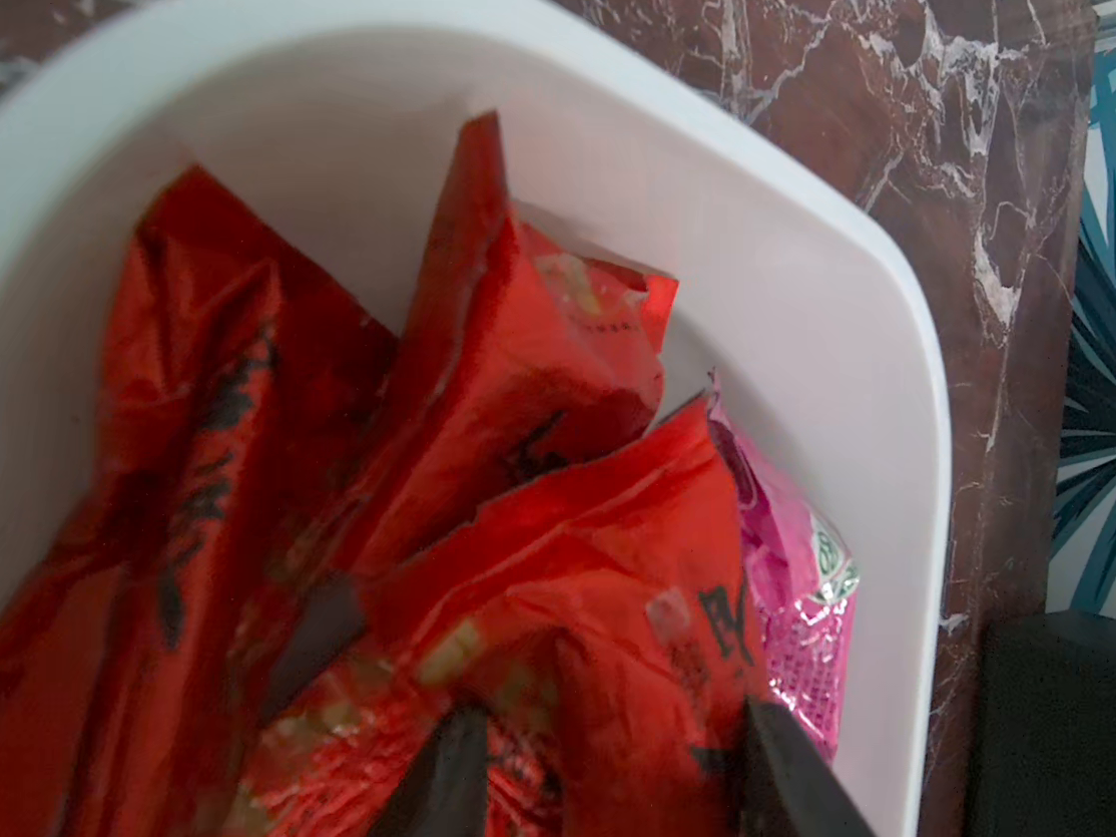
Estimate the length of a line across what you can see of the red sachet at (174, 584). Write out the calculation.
Actual span ≈ 3.2 cm
Endpoints: (57, 538), (290, 630)
Span in the image = √((290 - 57)² + (630 - 538)²) = 251 px
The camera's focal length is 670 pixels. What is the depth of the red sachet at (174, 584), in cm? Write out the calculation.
Depth = focal length · actual span / span in the image = 670 · 3.2 / 251 = 8.5 cm
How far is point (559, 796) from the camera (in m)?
0.08
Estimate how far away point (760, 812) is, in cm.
8.3
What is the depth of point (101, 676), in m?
0.08
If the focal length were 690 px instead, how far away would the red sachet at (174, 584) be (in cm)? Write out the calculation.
Depth = focal length · actual span / span in the image = 690 · 3.2 / 251 = 8.8 cm
